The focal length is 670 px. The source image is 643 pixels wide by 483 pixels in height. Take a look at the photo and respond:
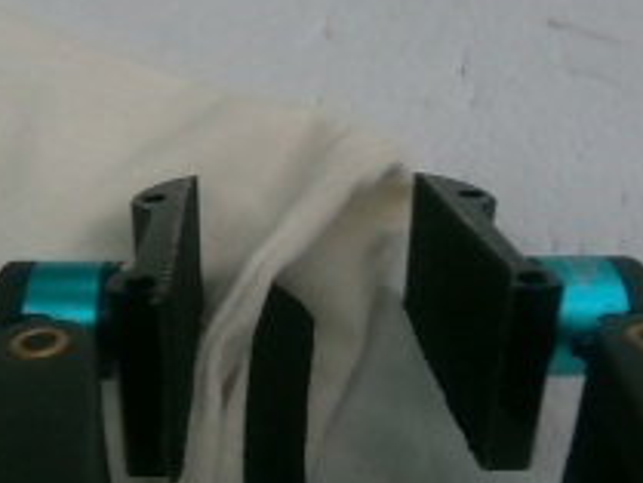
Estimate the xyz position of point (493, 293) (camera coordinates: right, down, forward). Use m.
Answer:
(0.018, 0.006, 0.076)

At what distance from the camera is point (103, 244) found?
0.10 meters

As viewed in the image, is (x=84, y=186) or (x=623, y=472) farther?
(x=84, y=186)

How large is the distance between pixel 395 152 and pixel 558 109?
0.04m

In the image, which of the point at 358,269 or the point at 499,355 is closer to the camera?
the point at 499,355

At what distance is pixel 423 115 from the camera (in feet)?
0.42

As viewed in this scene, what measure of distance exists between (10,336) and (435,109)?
0.09m

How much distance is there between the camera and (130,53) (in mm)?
137

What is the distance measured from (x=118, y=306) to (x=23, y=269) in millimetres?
16

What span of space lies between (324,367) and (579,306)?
3.4 centimetres

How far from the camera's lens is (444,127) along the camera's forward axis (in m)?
0.13

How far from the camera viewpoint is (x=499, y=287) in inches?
2.94

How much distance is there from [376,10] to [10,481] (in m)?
0.12

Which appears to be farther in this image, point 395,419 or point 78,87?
point 78,87

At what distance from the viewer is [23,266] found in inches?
3.06

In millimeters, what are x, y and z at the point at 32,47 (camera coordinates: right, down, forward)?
(-63, -42, 139)

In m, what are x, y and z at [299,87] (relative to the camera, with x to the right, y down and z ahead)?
(-0.004, -0.030, 0.132)

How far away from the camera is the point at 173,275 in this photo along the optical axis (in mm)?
75

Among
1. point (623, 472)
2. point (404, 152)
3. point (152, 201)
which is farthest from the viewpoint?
point (404, 152)

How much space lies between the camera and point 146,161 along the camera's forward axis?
0.360 feet

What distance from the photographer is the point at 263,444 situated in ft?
0.29

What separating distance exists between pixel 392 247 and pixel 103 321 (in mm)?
45

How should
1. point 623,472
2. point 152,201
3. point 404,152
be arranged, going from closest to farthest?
point 623,472, point 152,201, point 404,152
